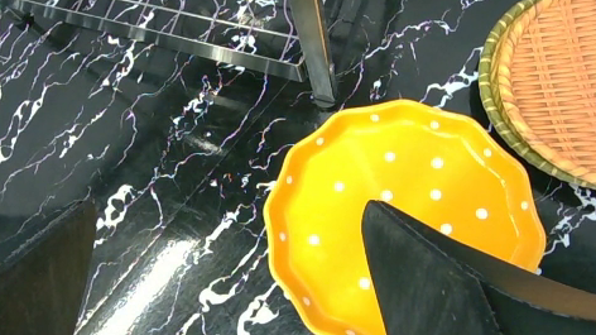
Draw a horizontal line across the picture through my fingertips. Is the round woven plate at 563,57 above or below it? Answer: In the picture, the round woven plate at 563,57 is above the fingertips.
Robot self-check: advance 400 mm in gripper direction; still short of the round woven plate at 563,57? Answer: nope
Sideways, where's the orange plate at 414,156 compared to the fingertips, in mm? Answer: 145 mm to the right or so.
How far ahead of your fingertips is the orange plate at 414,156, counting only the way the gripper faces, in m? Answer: The orange plate at 414,156 is 0.164 m ahead.
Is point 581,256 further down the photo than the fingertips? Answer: Yep.
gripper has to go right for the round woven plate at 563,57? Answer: yep
